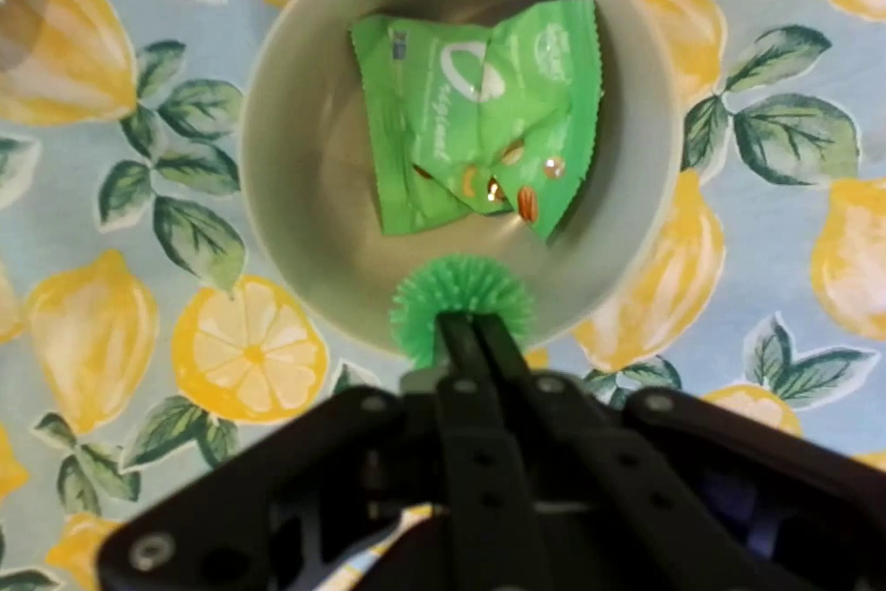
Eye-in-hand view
Which is at a greater distance from the camera, the toy @ <436, 295> or the grey bowl @ <293, 157>? Answer: The grey bowl
Let's figure out how wide the green snack packet @ <486, 111> is. In centimetres, please. Answer: 8 cm
